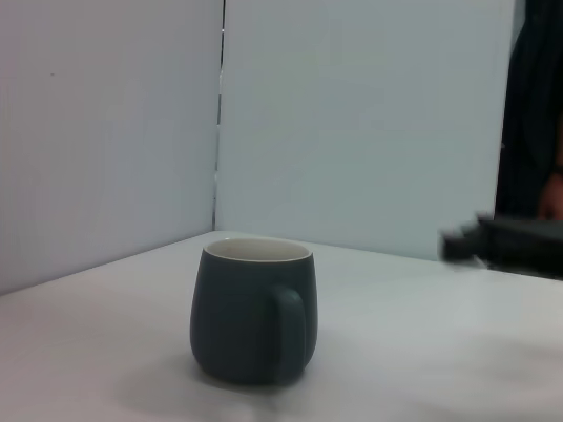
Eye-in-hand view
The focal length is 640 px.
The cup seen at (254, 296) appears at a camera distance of 44.2 cm.
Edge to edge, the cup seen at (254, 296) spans 9.2 cm.
